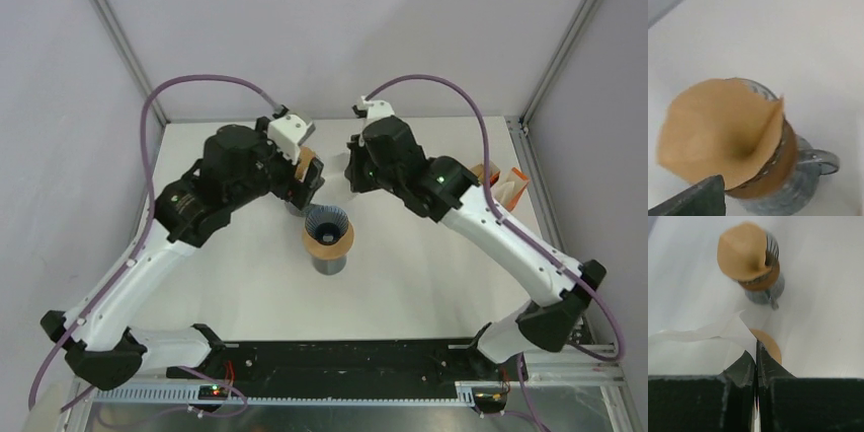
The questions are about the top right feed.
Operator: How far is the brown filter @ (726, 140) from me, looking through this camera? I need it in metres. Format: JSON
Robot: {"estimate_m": 0.437}
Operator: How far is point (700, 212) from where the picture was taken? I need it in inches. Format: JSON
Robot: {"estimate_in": 5.1}
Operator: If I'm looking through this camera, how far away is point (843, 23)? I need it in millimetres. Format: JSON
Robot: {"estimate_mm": 592}
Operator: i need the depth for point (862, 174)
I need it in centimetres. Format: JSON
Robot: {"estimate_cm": 50.1}
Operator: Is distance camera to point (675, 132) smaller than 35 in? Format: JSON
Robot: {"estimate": true}
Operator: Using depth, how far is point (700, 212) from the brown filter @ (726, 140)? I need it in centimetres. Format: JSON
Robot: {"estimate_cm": 30.8}
